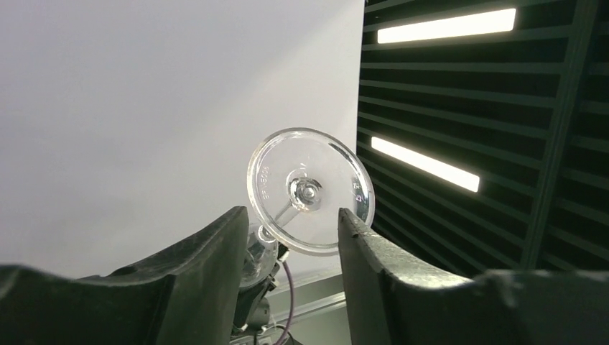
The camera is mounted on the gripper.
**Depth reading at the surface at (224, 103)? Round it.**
2ft

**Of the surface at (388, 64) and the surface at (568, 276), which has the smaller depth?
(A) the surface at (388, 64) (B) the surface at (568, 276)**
B

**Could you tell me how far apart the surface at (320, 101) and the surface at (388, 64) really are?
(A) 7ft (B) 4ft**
A

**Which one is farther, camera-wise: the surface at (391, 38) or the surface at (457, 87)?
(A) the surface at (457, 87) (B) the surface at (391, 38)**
B

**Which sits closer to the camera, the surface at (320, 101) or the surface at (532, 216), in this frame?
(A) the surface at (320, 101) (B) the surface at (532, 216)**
A

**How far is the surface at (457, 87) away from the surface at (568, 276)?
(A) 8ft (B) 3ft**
A

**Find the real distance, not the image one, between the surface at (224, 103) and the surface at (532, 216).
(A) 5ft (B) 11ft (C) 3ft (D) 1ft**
A

